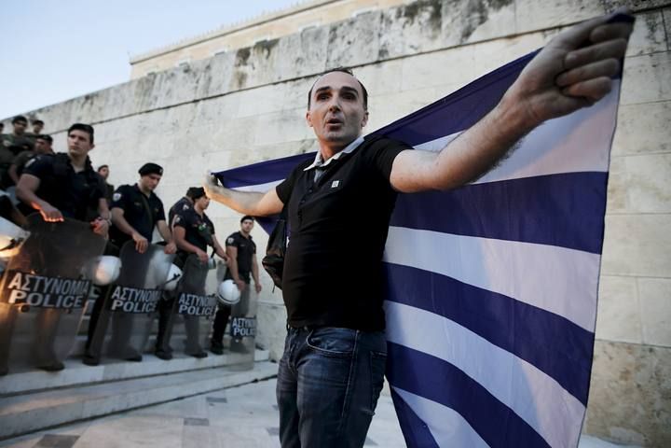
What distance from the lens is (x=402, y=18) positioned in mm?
5164

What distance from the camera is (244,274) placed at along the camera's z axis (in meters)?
4.85

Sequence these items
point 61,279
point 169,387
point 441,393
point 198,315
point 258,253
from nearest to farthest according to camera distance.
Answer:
point 441,393 → point 61,279 → point 169,387 → point 198,315 → point 258,253

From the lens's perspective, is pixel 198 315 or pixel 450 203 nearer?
pixel 450 203

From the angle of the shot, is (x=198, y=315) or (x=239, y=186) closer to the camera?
(x=239, y=186)

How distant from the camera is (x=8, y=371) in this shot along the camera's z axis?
2.58 metres

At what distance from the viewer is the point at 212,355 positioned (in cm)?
439

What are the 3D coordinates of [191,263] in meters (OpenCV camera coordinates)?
(-1.67, 0.46, 4.14)

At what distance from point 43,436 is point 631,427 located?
4.65 m

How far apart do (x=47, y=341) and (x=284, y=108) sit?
4384 millimetres

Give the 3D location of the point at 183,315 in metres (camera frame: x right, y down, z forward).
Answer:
(-1.75, 1.06, 4.11)

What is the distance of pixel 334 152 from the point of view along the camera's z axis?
1331mm

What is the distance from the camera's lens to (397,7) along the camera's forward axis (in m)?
5.20

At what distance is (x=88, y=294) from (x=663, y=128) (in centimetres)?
565

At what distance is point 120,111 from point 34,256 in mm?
6032

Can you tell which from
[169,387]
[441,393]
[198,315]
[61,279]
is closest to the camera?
[441,393]

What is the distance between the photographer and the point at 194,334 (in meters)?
4.20

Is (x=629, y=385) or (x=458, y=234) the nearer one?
(x=458, y=234)

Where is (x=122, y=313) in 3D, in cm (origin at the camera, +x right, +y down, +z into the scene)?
(-204, 85, 343)

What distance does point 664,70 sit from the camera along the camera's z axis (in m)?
3.69

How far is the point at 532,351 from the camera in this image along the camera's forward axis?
3.69ft

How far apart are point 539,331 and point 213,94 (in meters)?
6.77

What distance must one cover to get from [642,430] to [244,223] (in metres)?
4.76
